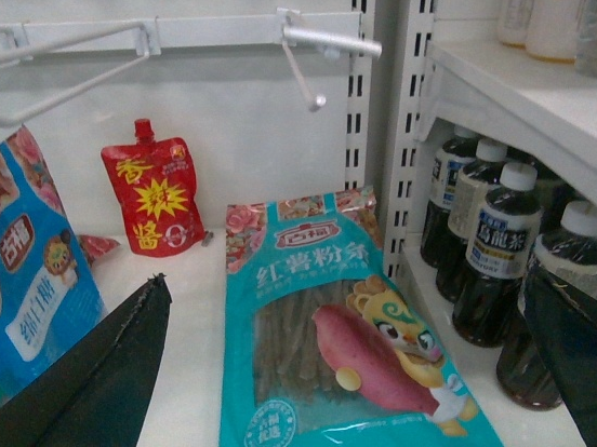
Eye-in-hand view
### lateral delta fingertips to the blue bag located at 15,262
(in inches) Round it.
8 inches left

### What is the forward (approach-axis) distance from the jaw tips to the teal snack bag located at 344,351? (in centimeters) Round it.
17 centimeters

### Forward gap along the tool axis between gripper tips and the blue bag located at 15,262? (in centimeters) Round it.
16 centimeters

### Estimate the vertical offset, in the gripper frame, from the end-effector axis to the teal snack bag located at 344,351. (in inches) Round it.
9 inches down

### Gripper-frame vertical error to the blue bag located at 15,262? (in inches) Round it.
5 inches down

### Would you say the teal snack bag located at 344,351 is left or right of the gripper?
Right

